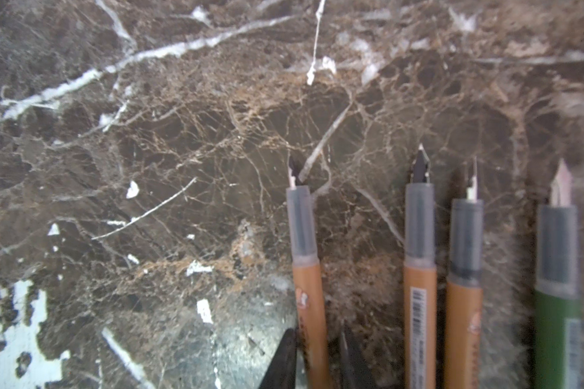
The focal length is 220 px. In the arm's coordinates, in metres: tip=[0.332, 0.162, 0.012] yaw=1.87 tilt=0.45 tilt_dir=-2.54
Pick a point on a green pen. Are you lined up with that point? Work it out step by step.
Green pen: at (557, 308)
Where the gripper would land: (313, 324)
Gap right in the picture ≈ 0.089 m
Gap up in the picture ≈ 0.013 m
Picture right, in the arm's axes = (cos(yaw), sin(yaw)) = (cos(1.87), sin(1.87)) = (-0.295, 0.956)
Picture up, in the arm's axes = (-sin(yaw), cos(yaw)) = (-0.956, -0.295)
Move = gap right × picture right + gap up × picture up = 0.089 × (-0.295, 0.956) + 0.013 × (-0.956, -0.295) = (-0.039, 0.081) m
New position = tip + move = (0.332, 0.162) + (-0.039, 0.081) = (0.293, 0.243) m
Distance to move = √((-0.039)² + 0.081²) = 0.090 m
Lined up (within 0.02 m)? 0.090 ≥ 0.02, so no
